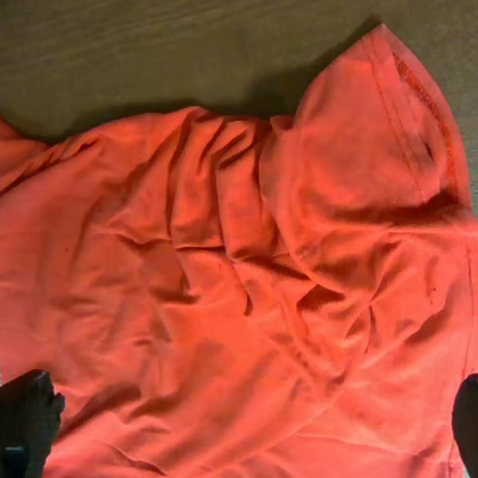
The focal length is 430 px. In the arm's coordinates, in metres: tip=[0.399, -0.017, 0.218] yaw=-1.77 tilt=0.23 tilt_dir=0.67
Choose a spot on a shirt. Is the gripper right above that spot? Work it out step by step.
Shirt: at (231, 292)
Going straight down, the gripper lands at: (310, 207)
Gap right in the image: about -0.057 m
Gap up in the image: about -0.069 m
Image right, in the arm's axes = (cos(yaw), sin(yaw)) = (cos(-1.77), sin(-1.77)) = (-0.198, -0.980)
Image up, in the arm's axes = (-sin(yaw), cos(yaw)) = (0.980, -0.198)
Move = gap right * image right + gap up * image up = -0.057 * (-0.198, -0.980) + (-0.069) * (0.980, -0.198) = (-0.056, 0.070) m
Target = tip + move = (0.399, -0.017) + (-0.056, 0.070) = (0.343, 0.053) m
Length of the move = sqrt((-0.056)^2 + 0.070^2) = 0.090 m
Lined up (within 0.02 m)? 0.090 >= 0.02, so no
